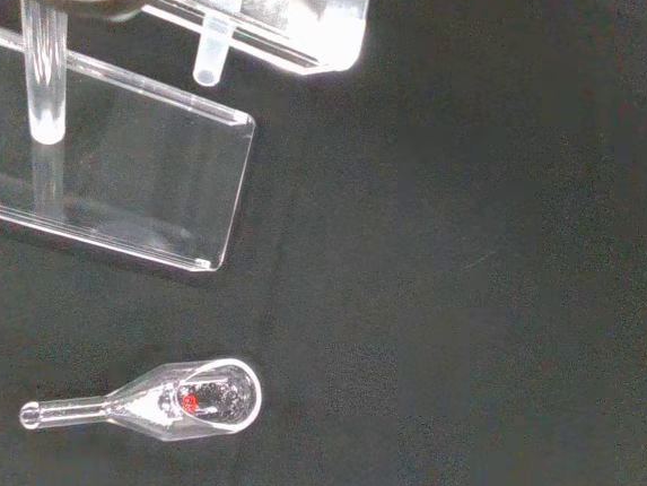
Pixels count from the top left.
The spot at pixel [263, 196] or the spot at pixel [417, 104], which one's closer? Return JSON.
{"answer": "spot at pixel [263, 196]"}
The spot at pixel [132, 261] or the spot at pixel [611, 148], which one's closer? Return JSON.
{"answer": "spot at pixel [132, 261]"}
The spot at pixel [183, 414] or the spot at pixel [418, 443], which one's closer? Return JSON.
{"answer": "spot at pixel [183, 414]"}
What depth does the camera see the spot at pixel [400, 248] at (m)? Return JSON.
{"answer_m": 0.414}
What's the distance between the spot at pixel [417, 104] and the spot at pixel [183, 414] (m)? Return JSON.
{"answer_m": 0.246}
